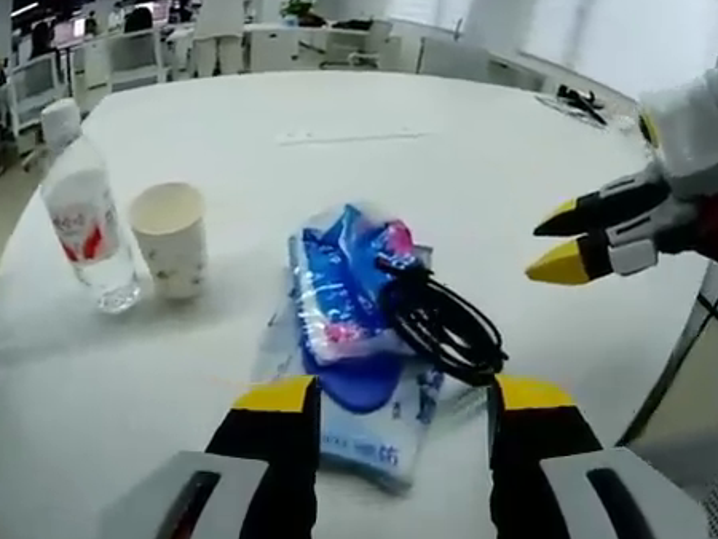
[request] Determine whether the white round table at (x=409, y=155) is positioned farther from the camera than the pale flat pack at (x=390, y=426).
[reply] yes
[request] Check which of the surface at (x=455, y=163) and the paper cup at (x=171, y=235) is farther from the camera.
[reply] surface at (x=455, y=163)
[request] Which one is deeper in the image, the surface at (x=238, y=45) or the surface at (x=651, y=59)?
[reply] surface at (x=238, y=45)
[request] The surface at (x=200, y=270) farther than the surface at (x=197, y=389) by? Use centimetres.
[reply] 4.6
